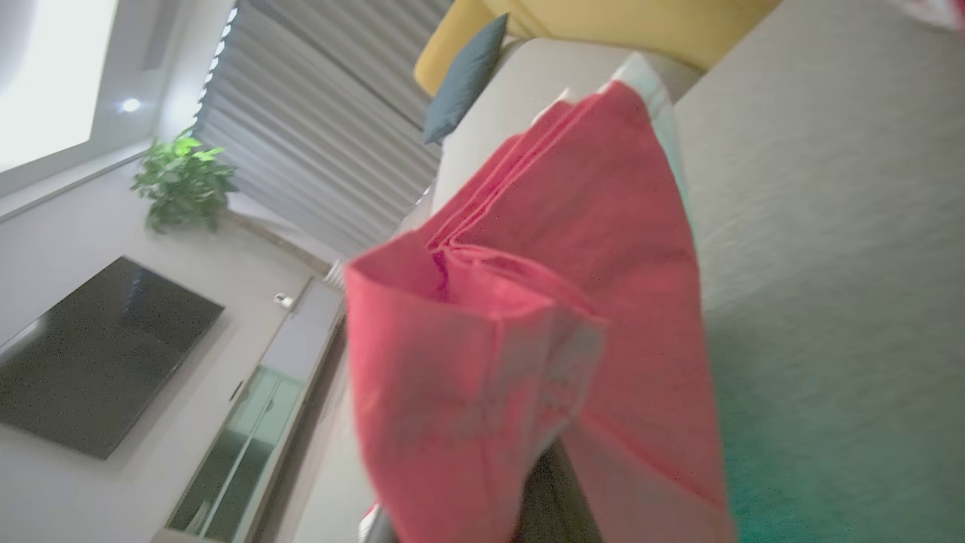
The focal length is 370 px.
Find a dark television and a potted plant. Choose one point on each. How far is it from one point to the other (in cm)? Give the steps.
Dark television: at (88, 363), depth ≈ 192.5 cm
Potted plant: at (182, 178), depth ≈ 281.9 cm
Offset in the image plane ≈ 130.9 cm
Depth offset = 281.9 - 192.5 = 89.4 cm
Distance = √(offset in the image plane² + depth offset²) = √(130.9² + 89.4²) = 158.5 cm
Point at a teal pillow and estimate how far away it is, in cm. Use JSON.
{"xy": [473, 62], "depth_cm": 143.2}
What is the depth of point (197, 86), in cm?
317.6
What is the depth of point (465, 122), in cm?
129.7
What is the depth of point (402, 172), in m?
3.685
